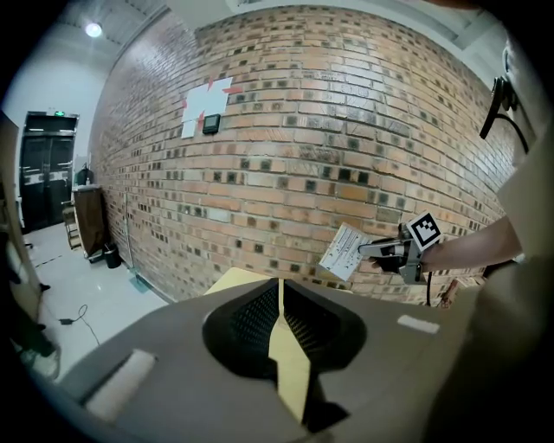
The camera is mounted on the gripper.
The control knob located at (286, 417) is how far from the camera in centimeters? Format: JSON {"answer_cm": null}
